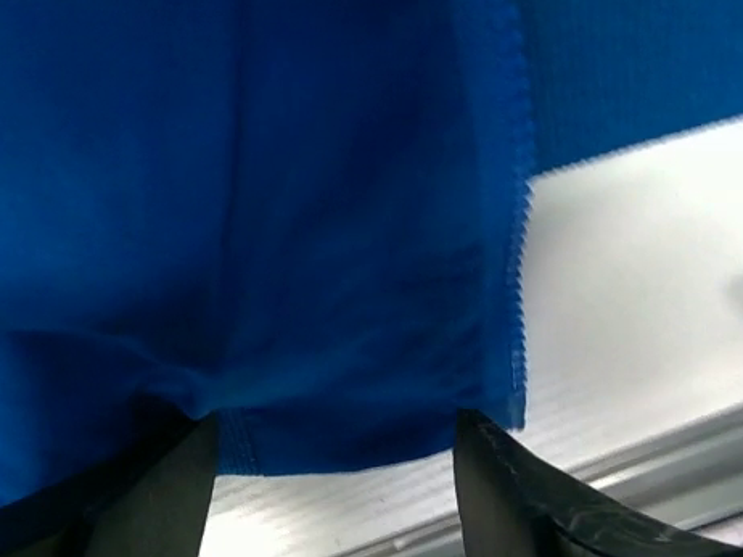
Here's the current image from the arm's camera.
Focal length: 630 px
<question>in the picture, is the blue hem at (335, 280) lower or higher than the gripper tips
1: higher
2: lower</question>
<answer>1</answer>
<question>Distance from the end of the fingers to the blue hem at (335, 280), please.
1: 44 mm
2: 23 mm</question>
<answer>1</answer>
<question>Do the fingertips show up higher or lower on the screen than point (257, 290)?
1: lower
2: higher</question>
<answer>1</answer>
